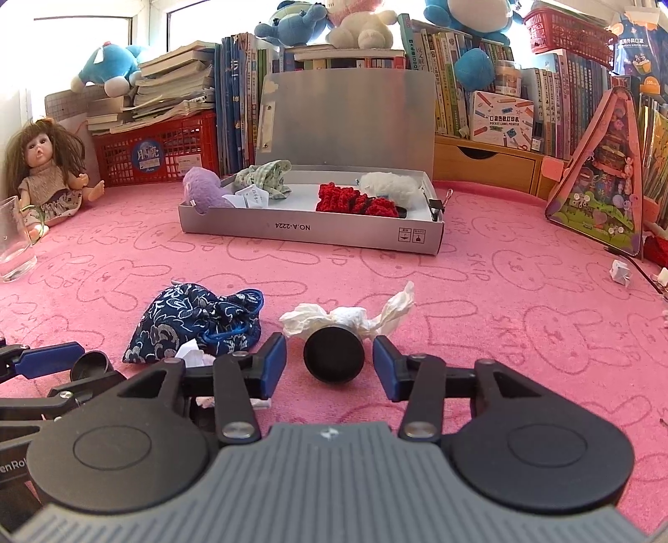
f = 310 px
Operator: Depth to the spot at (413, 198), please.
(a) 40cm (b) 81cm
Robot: (a) 40cm
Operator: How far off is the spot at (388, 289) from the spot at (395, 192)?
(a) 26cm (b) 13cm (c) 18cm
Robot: (c) 18cm
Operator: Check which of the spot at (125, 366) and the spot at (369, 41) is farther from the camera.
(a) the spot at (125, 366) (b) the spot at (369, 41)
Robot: (b) the spot at (369, 41)
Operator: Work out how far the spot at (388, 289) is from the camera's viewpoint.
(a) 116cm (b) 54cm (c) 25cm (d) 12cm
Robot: (c) 25cm
